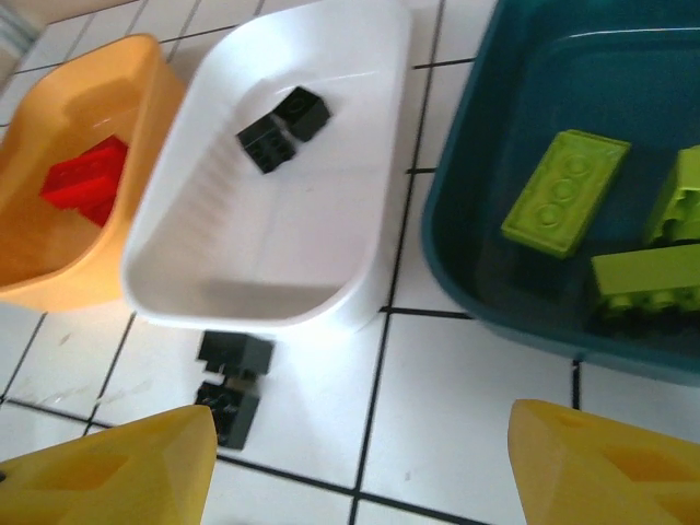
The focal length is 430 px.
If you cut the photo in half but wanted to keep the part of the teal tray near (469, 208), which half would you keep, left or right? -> right
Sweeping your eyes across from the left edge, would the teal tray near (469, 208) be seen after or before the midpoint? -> after
